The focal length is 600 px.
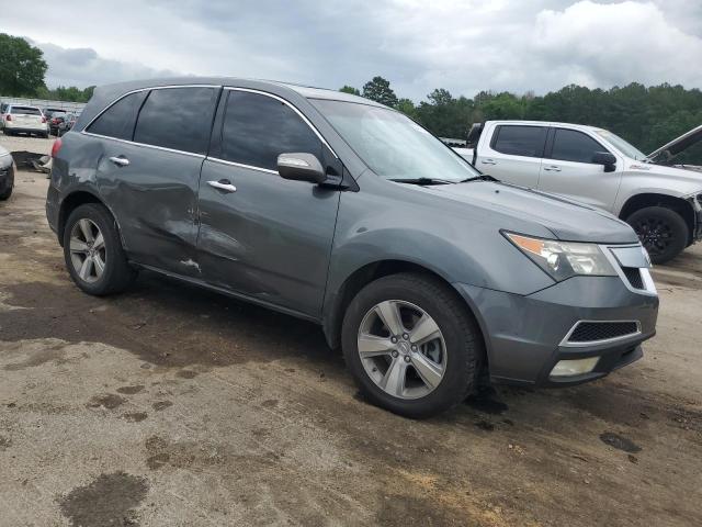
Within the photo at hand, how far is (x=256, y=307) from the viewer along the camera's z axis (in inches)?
195

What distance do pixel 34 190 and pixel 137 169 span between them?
7.75 m

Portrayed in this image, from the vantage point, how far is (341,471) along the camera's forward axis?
8.82 feet

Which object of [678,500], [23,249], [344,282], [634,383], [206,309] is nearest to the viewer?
[678,500]

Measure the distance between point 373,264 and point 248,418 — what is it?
1052 millimetres

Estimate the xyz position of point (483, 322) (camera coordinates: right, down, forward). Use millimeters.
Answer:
(646, 287, 2914)

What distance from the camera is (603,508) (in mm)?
2578

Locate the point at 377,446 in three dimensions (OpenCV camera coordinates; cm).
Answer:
(13, 89, 292)

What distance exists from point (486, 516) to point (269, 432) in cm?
112

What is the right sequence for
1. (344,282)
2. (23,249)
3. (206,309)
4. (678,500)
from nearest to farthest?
(678,500), (344,282), (206,309), (23,249)

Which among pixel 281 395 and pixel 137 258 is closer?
pixel 281 395

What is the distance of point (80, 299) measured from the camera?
4.78m

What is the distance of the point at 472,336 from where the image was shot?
2.97m

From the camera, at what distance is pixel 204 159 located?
397 cm

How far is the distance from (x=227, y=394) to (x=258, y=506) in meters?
1.04

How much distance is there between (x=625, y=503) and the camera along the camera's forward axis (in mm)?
2635

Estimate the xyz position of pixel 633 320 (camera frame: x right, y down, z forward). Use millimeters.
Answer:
(1454, 291, 3070)

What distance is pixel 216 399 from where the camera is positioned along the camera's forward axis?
329cm

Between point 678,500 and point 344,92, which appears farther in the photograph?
point 344,92

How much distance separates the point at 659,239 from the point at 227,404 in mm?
7441

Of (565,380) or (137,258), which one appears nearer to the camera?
(565,380)

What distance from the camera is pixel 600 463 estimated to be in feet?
9.71

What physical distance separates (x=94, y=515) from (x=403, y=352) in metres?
1.62
